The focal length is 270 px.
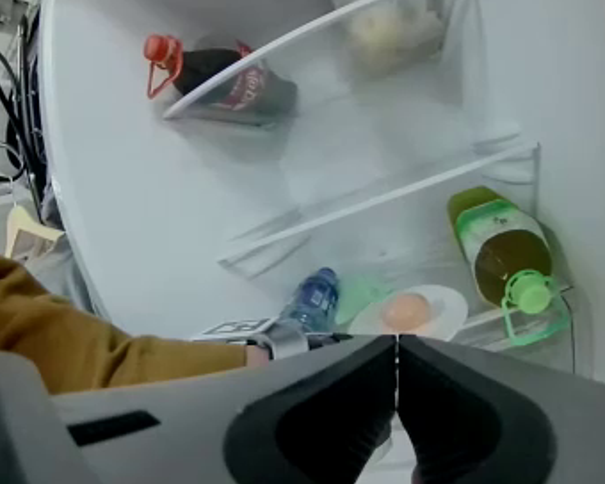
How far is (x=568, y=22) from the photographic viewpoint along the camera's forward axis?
8.0 centimetres

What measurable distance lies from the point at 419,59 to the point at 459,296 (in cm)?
42.6

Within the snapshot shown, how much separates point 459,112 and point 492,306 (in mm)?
376

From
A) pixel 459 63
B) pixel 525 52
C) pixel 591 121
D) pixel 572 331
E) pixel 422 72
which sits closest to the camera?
pixel 591 121

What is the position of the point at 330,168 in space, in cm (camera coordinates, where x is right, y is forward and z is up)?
(5.3, 56.0, 15.5)

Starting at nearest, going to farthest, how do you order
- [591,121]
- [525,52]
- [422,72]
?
[591,121], [525,52], [422,72]

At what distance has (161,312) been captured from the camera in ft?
0.93

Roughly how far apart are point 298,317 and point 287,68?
0.50 meters

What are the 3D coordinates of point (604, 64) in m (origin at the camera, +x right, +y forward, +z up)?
(0.165, 0.069, 0.104)

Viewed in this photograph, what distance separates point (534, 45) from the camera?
0.411 ft

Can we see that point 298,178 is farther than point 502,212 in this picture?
Yes

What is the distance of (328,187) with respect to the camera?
22.59 inches

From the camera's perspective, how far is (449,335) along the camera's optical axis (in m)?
0.25

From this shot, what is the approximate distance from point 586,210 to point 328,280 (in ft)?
1.29

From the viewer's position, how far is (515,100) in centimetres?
19.6

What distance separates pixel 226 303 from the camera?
36.9cm

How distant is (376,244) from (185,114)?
0.42 metres

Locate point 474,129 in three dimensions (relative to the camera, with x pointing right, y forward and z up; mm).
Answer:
(287, 373, 198)

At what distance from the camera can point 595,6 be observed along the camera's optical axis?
2.12 inches

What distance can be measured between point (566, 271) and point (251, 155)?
53.2 cm

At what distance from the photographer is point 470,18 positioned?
20.7cm

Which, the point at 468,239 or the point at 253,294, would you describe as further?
the point at 253,294

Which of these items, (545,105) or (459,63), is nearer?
(545,105)
